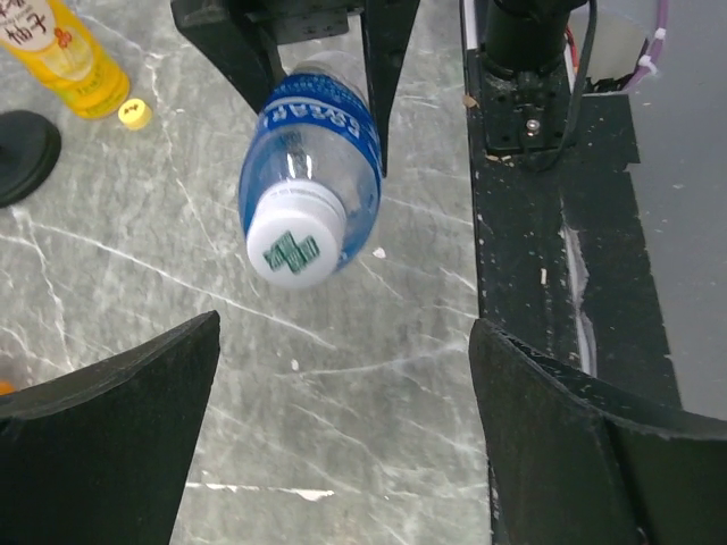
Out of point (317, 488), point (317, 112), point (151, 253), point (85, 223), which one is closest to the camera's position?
point (317, 112)

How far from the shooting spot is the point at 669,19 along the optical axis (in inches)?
14.78

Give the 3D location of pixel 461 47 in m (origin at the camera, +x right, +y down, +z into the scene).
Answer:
(0.093, -0.213, 0.412)

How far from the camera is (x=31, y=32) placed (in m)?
0.370

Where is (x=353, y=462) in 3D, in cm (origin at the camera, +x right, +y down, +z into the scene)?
(-0.5, 12.6, 29.7)

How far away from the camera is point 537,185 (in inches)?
13.51

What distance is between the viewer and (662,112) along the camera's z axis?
345 mm

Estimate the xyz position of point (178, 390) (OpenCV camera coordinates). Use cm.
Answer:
(-4.8, 3.0, 11.7)

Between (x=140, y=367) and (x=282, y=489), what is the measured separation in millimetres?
236

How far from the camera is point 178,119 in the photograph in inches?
17.28

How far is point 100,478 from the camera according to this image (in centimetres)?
8.2

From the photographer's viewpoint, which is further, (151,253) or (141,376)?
(151,253)

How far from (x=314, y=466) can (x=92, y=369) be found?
0.232m

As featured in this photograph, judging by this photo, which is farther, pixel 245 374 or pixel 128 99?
pixel 128 99

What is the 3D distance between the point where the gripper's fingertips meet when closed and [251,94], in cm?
11.8

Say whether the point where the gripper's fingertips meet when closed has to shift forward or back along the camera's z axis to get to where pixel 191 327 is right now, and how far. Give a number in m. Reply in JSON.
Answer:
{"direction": "back", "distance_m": 0.018}

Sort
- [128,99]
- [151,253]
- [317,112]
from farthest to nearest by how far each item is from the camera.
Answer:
[128,99], [151,253], [317,112]

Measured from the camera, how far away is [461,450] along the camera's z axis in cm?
28.8

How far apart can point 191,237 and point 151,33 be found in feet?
0.918

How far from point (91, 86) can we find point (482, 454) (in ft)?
1.562

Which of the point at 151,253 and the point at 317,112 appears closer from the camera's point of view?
the point at 317,112

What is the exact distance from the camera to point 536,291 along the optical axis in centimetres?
31.5

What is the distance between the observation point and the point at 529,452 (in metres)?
0.095

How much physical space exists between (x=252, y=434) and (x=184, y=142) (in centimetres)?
28.2

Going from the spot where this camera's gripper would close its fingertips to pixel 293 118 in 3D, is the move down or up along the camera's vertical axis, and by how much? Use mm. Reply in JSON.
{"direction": "up", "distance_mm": 71}

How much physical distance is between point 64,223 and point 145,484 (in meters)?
0.406

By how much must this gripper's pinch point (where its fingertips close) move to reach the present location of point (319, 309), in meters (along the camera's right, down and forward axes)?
(-0.026, 0.008, 0.191)
